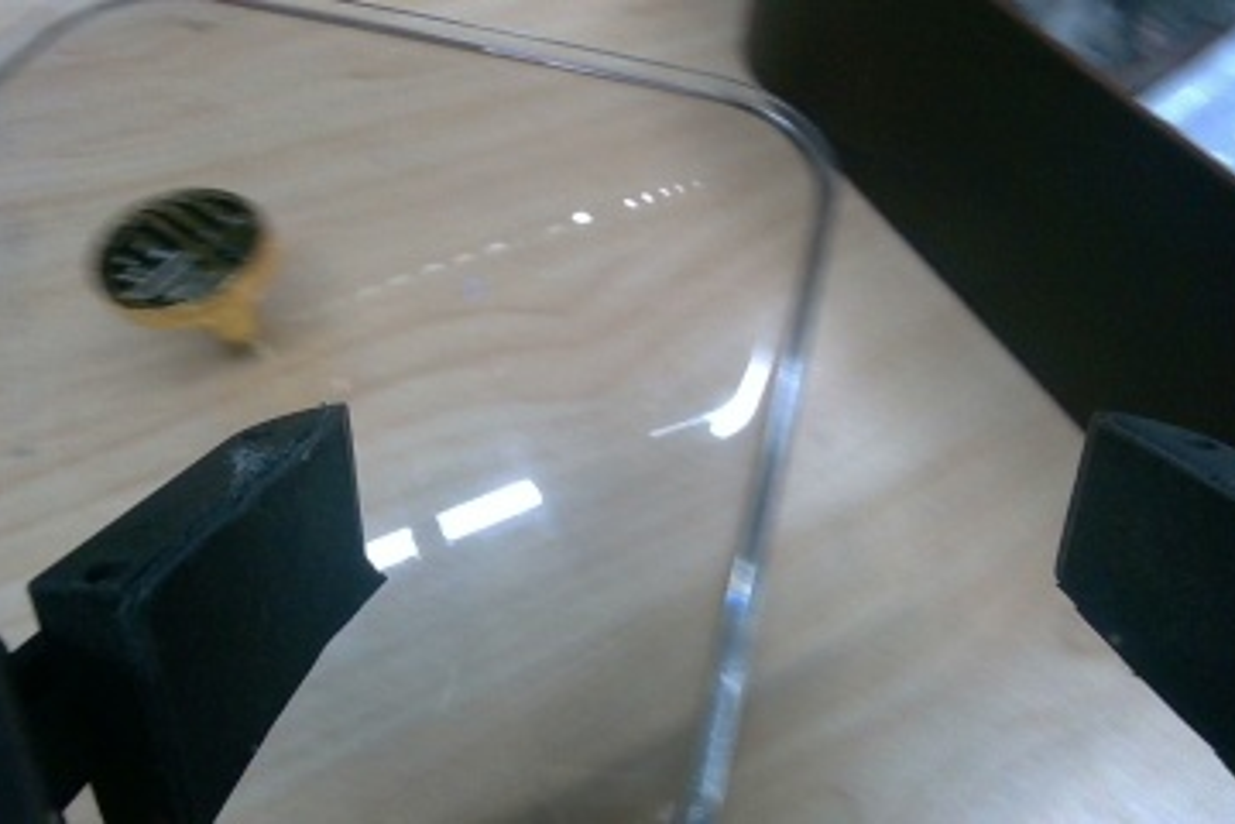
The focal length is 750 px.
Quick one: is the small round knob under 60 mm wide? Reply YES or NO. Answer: YES.
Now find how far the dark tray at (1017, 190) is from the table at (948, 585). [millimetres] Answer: Approximately 85 mm.
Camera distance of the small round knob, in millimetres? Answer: Approximately 145 mm.
